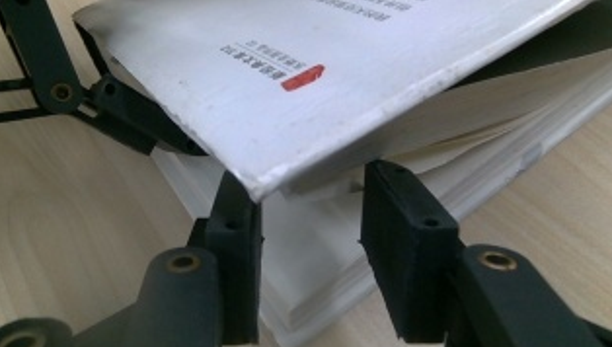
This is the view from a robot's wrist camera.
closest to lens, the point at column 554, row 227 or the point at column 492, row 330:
point at column 492, row 330
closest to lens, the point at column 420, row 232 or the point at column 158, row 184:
point at column 420, row 232
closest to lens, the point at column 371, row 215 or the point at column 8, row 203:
point at column 371, row 215
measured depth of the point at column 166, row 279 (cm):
6.1
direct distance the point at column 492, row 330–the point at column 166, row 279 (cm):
4.5
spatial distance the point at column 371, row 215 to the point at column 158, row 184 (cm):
10.2
